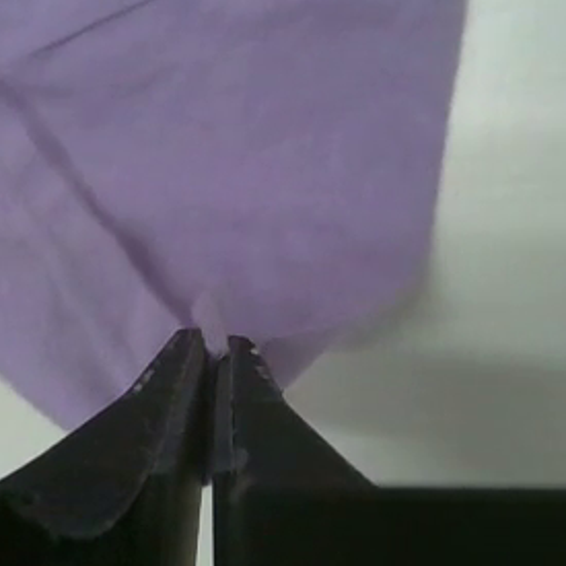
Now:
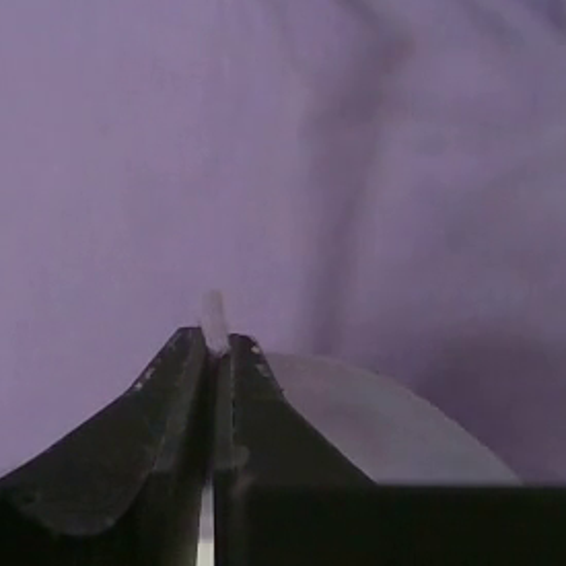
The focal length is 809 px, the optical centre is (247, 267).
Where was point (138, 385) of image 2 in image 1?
on the gripper
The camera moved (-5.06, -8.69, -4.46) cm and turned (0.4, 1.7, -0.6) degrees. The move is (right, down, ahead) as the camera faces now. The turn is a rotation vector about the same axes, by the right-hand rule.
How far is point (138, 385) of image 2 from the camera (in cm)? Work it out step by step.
Same point in image 1: it moves with the camera, so can't triangulate
Depth ~ 11.5 cm
